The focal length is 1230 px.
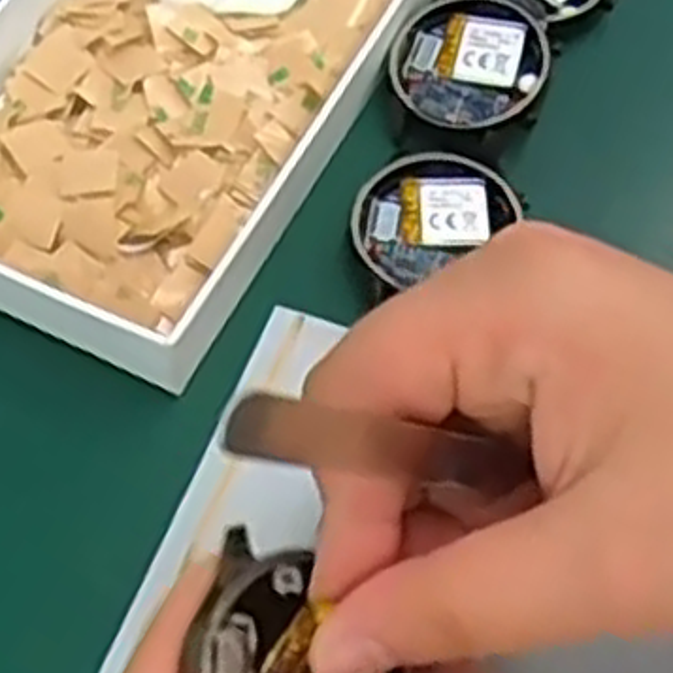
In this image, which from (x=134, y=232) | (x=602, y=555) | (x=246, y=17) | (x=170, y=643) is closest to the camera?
(x=602, y=555)

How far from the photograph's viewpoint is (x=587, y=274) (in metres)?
0.207

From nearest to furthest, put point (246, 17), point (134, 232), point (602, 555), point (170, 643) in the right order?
point (602, 555) → point (170, 643) → point (134, 232) → point (246, 17)

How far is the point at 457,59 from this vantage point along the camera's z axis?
347 millimetres

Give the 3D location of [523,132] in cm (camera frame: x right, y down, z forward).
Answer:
(5.2, -5.7, 33.9)

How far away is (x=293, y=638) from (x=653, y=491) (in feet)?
0.222

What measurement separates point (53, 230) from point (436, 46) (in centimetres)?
12.0

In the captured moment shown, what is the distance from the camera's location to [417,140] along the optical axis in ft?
1.121

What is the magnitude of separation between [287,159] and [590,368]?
154 millimetres

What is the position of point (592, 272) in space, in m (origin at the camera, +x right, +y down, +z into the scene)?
(0.043, -0.011, 0.208)

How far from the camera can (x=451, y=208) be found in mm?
324

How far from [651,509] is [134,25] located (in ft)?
0.734

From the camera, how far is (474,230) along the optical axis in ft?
1.058

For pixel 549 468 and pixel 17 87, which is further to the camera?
pixel 17 87

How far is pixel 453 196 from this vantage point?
1.069 feet

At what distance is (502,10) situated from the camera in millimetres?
348

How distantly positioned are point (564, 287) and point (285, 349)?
129 millimetres

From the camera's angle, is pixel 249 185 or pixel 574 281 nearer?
pixel 574 281

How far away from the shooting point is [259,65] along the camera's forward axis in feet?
1.144

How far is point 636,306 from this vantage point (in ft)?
0.682

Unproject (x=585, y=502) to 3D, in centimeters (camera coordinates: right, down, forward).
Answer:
(4.0, 2.7, 20.1)

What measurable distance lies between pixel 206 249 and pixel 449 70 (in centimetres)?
8.9

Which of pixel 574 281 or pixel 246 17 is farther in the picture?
pixel 246 17
